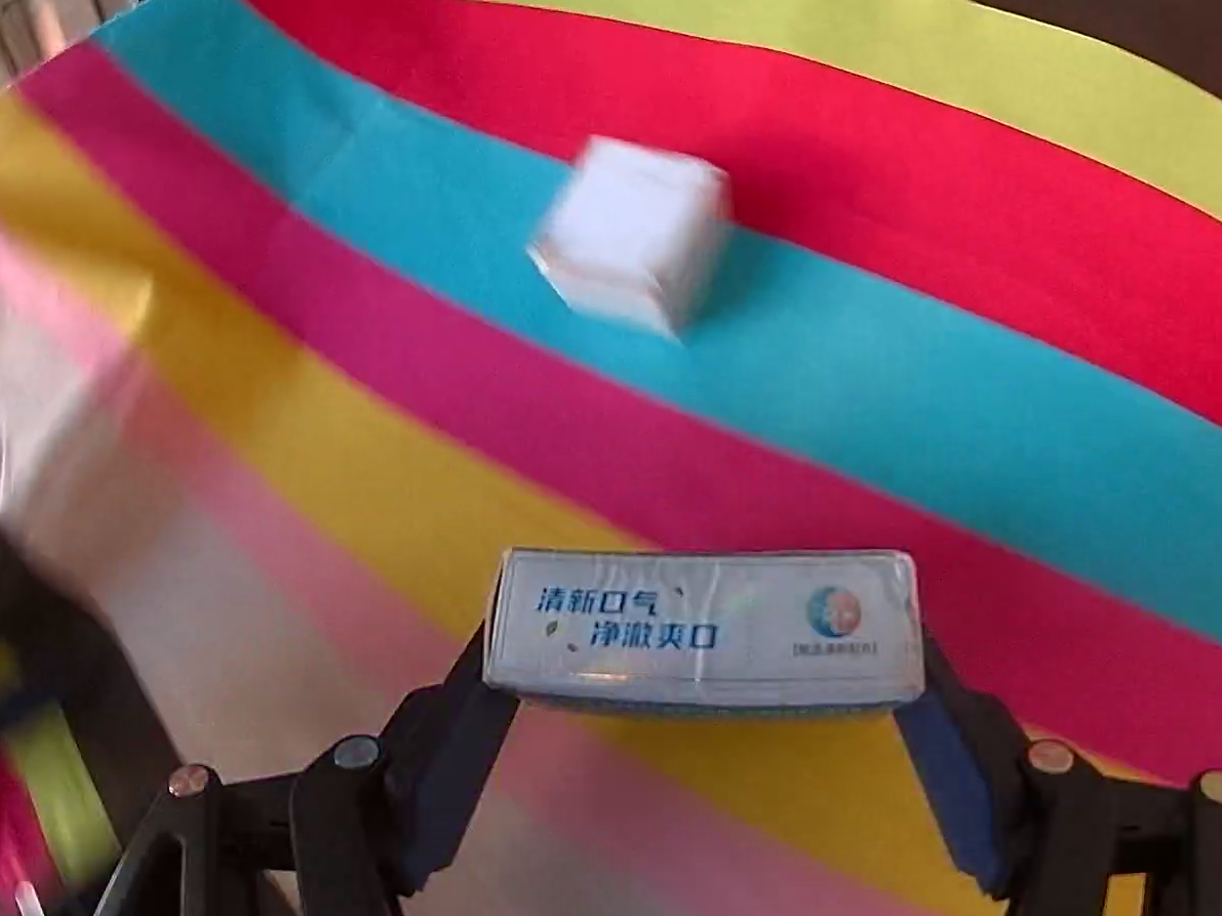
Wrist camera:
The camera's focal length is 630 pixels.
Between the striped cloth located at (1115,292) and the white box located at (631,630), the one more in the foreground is the white box.
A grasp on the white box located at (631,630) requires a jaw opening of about 24 millimetres.
